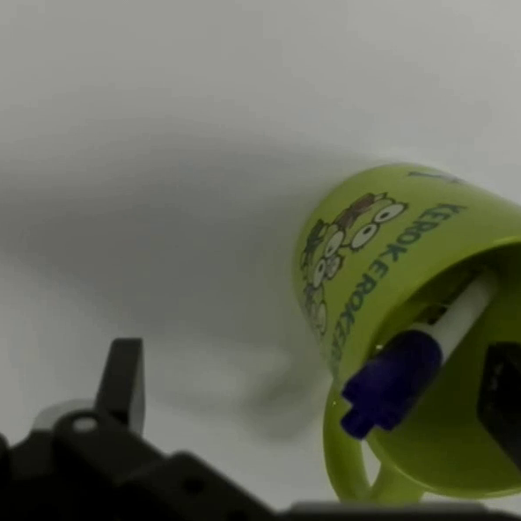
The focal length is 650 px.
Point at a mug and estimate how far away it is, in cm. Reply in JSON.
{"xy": [406, 229], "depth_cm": 19.1}
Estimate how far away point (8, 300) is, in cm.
26.3
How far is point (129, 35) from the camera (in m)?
0.228
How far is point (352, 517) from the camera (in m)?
0.095
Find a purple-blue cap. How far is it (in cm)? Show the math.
Position in the image: (382, 389)
Endpoints: (367, 362), (411, 407)
Span in pixels = √((411 - 367)² + (407 - 362)²) = 63 px
Actual span ≈ 1.6 cm
Depth = focal length · actual span / span in pixels = 650 · 1.6 / 63 = 16.5 cm
